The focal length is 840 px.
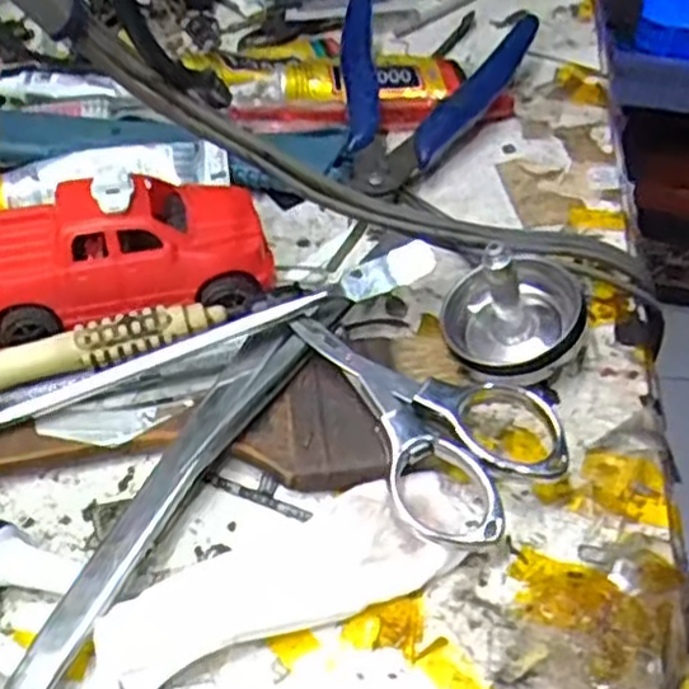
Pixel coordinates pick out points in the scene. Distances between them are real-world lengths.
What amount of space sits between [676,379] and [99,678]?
48.36 inches

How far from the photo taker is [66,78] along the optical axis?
349 millimetres

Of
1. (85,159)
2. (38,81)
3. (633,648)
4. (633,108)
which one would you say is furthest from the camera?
(633,108)

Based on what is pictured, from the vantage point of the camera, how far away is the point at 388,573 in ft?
0.682

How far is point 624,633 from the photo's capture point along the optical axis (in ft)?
0.644

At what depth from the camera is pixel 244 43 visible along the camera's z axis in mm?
382

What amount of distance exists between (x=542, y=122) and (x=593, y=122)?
1.9cm

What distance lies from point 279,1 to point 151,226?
0.197 metres

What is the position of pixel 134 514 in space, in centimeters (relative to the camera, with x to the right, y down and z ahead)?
(-5.3, 4.3, 20.9)

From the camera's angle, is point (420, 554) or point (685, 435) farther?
point (685, 435)

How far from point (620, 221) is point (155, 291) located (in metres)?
0.161

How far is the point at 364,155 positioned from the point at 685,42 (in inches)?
36.24

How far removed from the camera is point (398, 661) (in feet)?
0.645

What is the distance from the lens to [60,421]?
23.6 centimetres

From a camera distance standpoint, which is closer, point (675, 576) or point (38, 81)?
point (675, 576)

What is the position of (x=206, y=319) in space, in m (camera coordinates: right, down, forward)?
(-0.041, -0.007, 0.249)

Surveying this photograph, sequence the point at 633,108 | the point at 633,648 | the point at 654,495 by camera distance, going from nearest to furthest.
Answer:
the point at 633,648 < the point at 654,495 < the point at 633,108

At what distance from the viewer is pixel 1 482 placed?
0.233 metres

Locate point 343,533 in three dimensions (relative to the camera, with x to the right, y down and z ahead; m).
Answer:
(0.000, 0.048, 0.212)

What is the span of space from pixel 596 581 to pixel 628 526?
1.9cm

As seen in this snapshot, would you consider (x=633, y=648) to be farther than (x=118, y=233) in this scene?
No

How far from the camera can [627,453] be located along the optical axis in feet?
0.762

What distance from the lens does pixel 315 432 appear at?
22.9 centimetres
